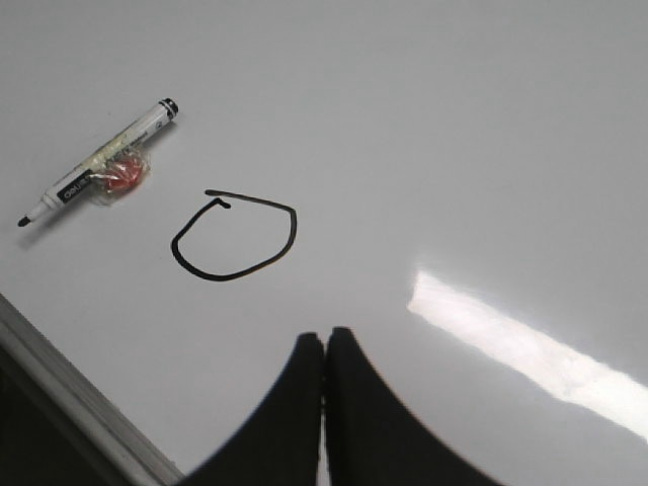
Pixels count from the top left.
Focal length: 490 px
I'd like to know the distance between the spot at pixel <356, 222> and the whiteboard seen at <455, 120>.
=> Approximately 117 mm
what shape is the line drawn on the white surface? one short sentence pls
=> It's a rough loop that doesn't quite close.
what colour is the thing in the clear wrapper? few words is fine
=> red, in clear plastic
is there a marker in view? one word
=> Yes
